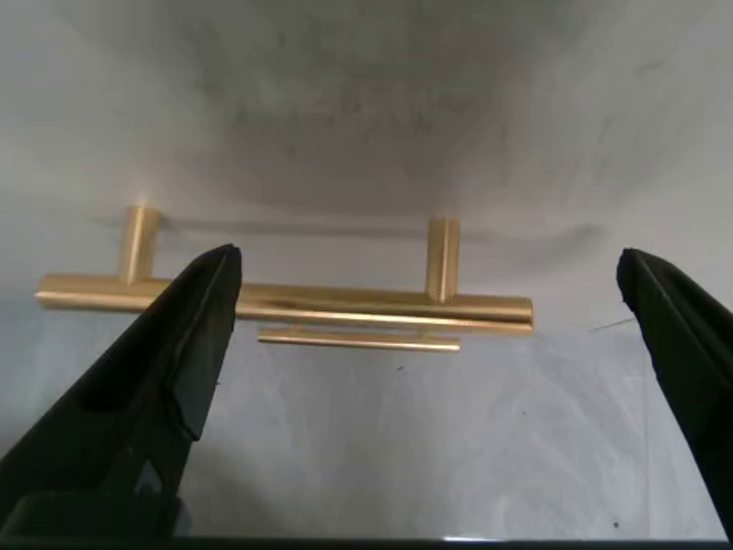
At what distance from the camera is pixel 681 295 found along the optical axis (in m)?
0.101

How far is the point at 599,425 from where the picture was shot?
19.93 inches

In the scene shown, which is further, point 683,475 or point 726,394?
point 683,475

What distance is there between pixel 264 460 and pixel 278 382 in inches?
3.37

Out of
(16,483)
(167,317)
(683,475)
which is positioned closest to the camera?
(16,483)

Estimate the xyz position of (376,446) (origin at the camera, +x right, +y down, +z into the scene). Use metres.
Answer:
(0.012, 0.185, 0.538)

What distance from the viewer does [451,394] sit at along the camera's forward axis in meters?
0.533

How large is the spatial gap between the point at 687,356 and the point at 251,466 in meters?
0.534

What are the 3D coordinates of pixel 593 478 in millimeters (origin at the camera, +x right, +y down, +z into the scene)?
(234, 210, 498)

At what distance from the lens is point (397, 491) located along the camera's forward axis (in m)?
0.529

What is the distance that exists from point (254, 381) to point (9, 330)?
29.5cm

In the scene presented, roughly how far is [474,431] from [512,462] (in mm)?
49

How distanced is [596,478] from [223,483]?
39.6 cm

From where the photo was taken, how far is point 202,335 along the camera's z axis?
0.340ft

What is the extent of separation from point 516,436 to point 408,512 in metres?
0.140

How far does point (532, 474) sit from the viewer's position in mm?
508

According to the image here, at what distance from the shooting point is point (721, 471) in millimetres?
85

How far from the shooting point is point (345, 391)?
1.799ft

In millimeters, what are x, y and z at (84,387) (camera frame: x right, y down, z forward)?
(-45, 18, 83)

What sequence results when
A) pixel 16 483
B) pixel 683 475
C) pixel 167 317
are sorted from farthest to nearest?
1. pixel 683 475
2. pixel 167 317
3. pixel 16 483

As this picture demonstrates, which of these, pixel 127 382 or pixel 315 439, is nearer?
pixel 127 382

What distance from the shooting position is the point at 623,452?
498 mm

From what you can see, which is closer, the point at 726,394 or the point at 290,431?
the point at 726,394
